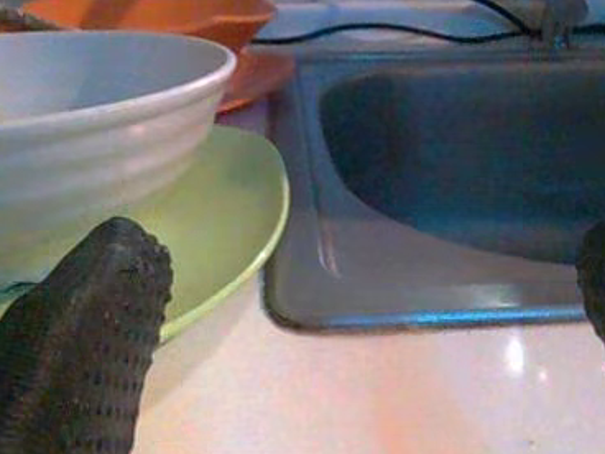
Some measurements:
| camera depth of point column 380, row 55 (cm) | 55.9 |
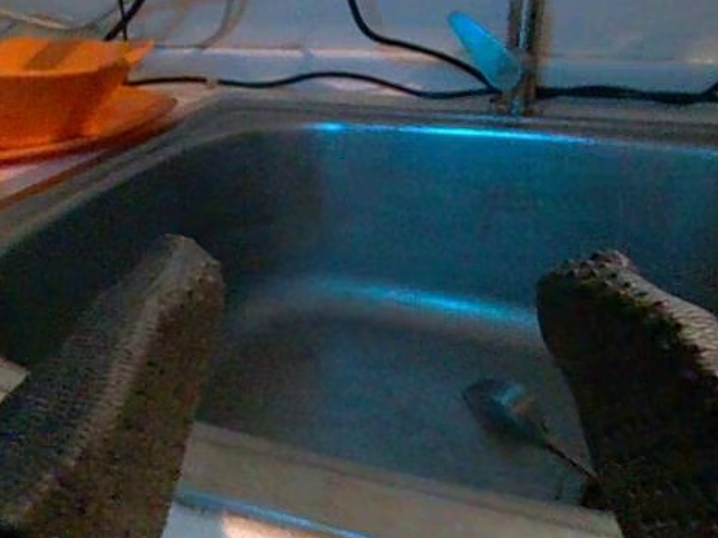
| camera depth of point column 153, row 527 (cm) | 7.4 |
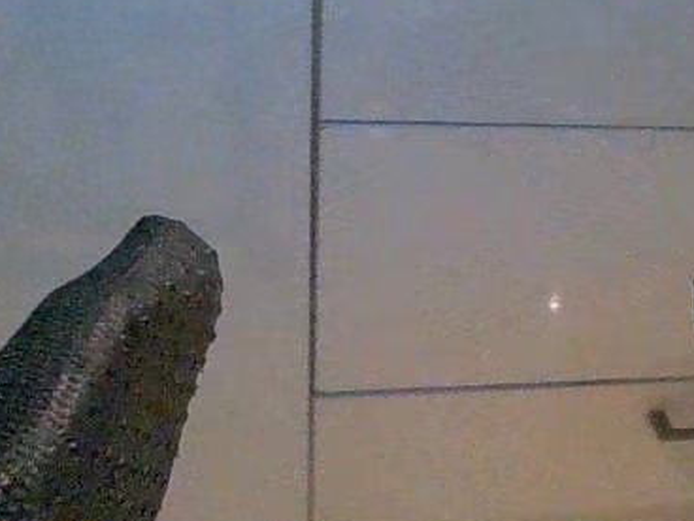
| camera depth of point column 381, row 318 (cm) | 57.7 |
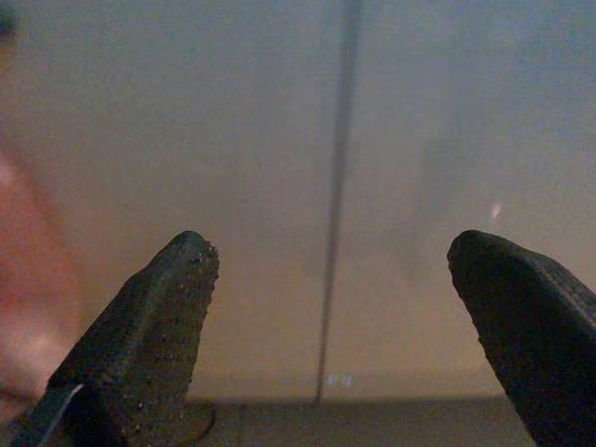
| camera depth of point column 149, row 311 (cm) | 6.7 |
